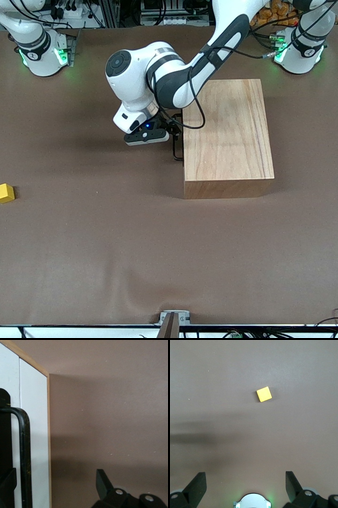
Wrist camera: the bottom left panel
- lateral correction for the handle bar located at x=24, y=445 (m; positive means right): -0.031
